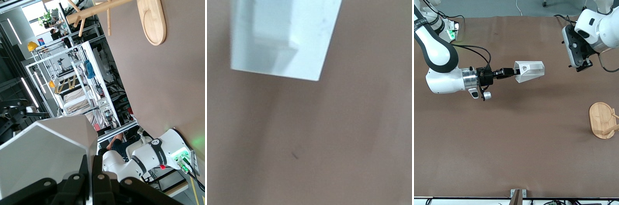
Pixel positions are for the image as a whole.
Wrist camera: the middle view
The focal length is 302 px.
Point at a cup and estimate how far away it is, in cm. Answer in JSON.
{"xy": [290, 4], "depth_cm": 25.7}
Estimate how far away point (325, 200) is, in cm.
63.6
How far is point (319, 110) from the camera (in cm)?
63.6
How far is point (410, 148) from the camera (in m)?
0.724
